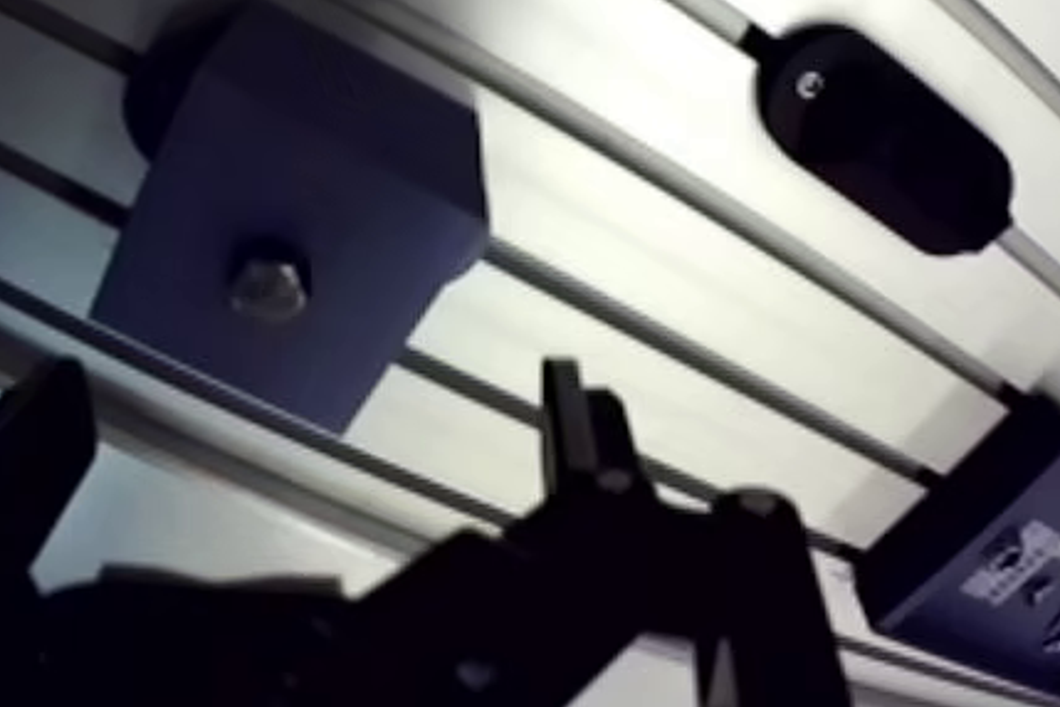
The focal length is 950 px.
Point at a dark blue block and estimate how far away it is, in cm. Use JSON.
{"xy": [319, 164], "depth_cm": 20.8}
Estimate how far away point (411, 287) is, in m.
0.23
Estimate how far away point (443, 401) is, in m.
0.33
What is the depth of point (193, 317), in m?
0.23
